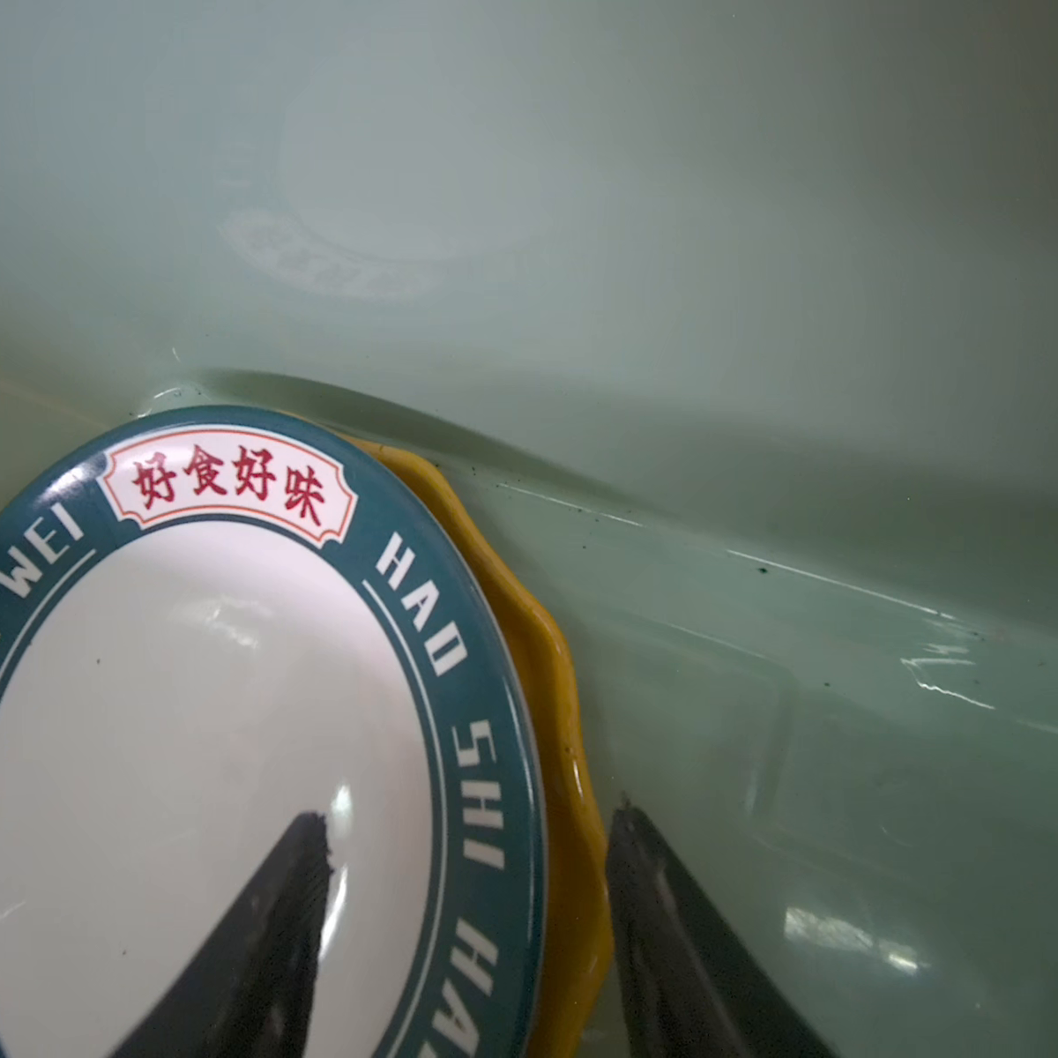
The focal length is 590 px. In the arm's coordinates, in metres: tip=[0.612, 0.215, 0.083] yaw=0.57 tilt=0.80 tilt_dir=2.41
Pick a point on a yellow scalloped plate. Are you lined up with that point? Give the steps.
Yellow scalloped plate: pixel (576, 920)
Spot straight below the gripper: (491, 813)
Gap right in the picture ≈ 0.015 m
Gap up in the picture ≈ -0.018 m
Picture right, in the arm's axes = (cos(yaw), sin(yaw)) = (cos(0.57), sin(0.57)) = (0.842, 0.540)
Picture up, in the arm's axes = (-sin(yaw), cos(yaw)) = (-0.540, 0.842)
Move = gap right * picture right + gap up * picture up = 0.015 * (0.842, 0.540) + (-0.018) * (-0.540, 0.842) = (0.022, -0.007) m
New position = tip + move = (0.612, 0.215) + (0.022, -0.007) = (0.634, 0.208) m
Length of the move = sqrt(0.022^2 + (-0.007)^2) = 0.023 m
Lined up (within 0.02 m)? 0.023 >= 0.02, so no
